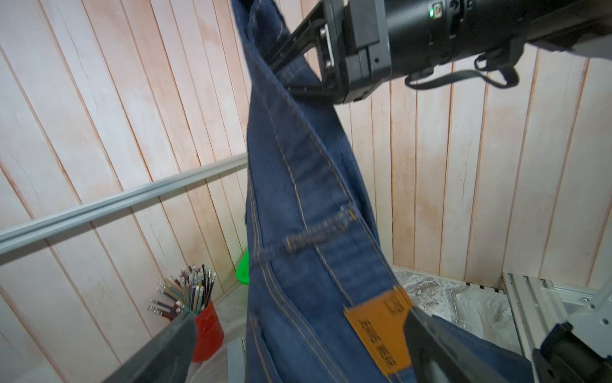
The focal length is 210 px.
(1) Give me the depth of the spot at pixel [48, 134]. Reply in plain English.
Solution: Depth: 15 inches.
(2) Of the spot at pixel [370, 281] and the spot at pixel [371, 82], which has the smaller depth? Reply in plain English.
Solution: I'd say the spot at pixel [371, 82].
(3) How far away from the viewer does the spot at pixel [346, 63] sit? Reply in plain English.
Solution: It's roughly 5 inches from the lens.
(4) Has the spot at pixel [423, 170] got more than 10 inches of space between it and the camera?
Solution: yes
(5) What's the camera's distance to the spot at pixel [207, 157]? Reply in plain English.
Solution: The depth is 25 inches.
